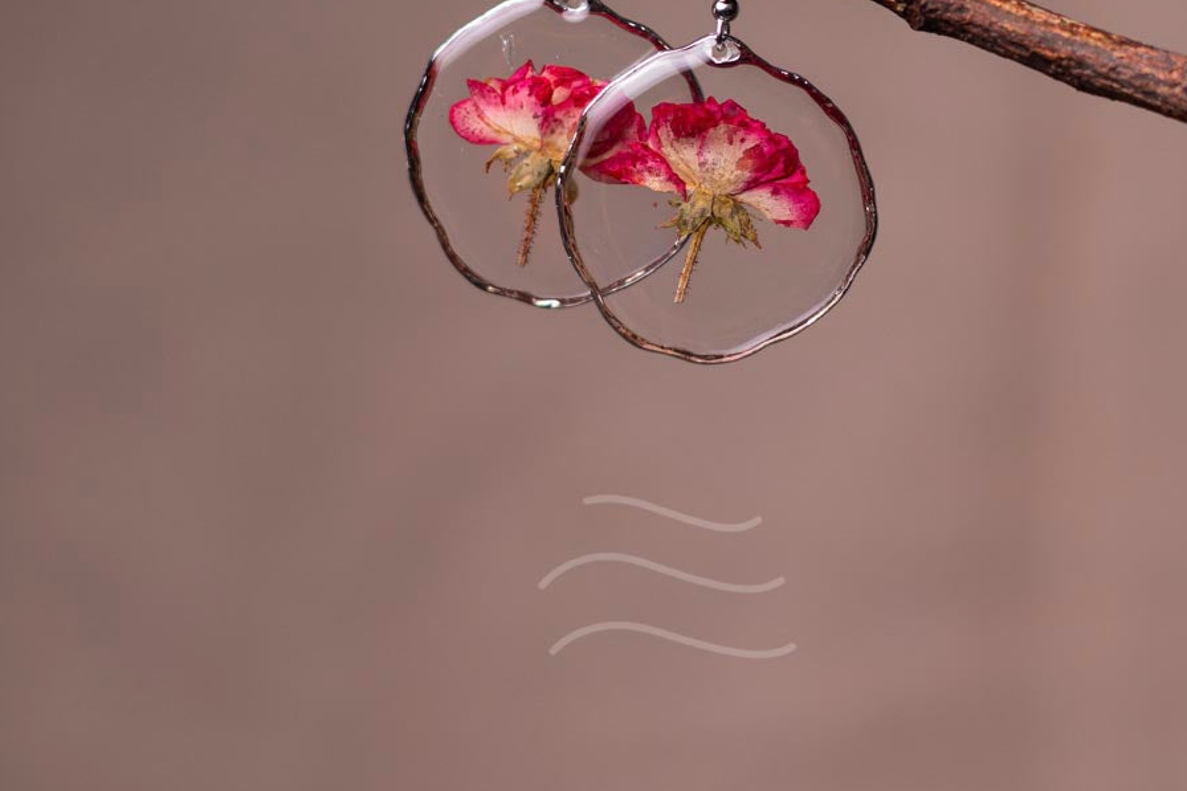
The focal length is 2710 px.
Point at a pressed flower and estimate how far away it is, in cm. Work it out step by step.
Location: (716, 175)
Edge pixels: (598, 158), (819, 203)
Span in the image = √((819 - 598)² + (203 - 158)²) = 226 px
Real span ≈ 2.4 cm
Distance = focal length × real span / span in the image = 2710 × 2.4 / 226 = 28.8 cm
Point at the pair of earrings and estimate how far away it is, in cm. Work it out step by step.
Location: (640, 166)
Edge pixels: (425, 72), (859, 269)
Span in the image = √((859 - 425)² + (269 - 72)²) = 477 px
Real span ≈ 5.2 cm
Distance = focal length × real span / span in the image = 2710 × 5.2 / 477 = 29.5 cm
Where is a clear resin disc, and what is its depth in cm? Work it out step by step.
Location: (716, 202)
Edge pixels: (620, 76), (804, 327)
Span in the image = √((804 - 620)² + (327 - 76)²) = 311 px
Real span ≈ 3.4 cm
Distance = focal length × real span / span in the image = 2710 × 3.4 / 311 = 29.6 cm
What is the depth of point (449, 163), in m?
0.300
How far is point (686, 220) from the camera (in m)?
0.295
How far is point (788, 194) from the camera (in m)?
0.292
